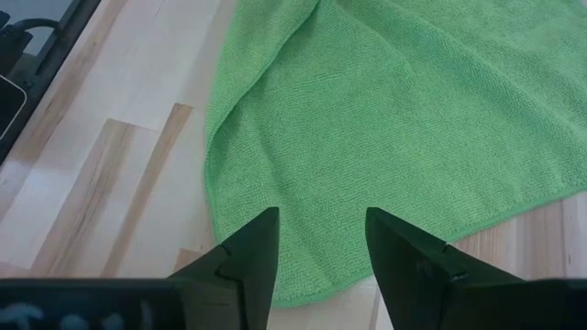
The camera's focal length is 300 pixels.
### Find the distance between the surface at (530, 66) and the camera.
About 25.1 centimetres

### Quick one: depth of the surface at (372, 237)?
About 9.8 centimetres

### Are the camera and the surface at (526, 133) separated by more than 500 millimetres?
No

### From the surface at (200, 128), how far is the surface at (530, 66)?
About 27.9 centimetres

